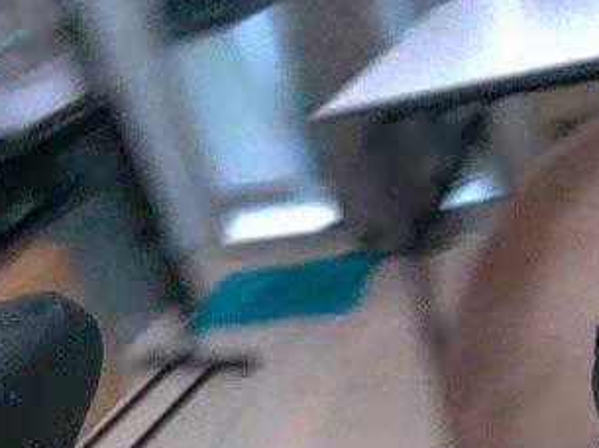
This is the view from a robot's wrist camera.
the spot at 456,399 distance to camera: 63.1 cm.
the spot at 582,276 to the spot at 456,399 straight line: 14.5 cm.
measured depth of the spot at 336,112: 102.2 cm.
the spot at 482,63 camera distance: 101.5 cm.
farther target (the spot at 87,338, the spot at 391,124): The spot at 391,124.
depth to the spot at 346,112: 101.7 cm.
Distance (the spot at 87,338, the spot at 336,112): 94.2 cm.
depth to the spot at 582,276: 65.4 cm.
